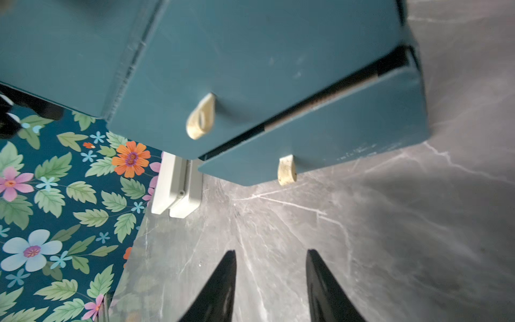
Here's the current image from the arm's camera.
[request] camera image wise should i go up or down to be aiming at the teal plastic drawer at <365, 117>
[reply] up
[request] Which way is the teal plastic drawer at <365, 117> from the fingertips, left or right, and how far? Use centimetres.
[reply] 5.7 cm right
[request] How much more forward travel do the fingers need to be level with the teal plastic drawer at <365, 117>? Use centimetres.
[reply] 3.8 cm
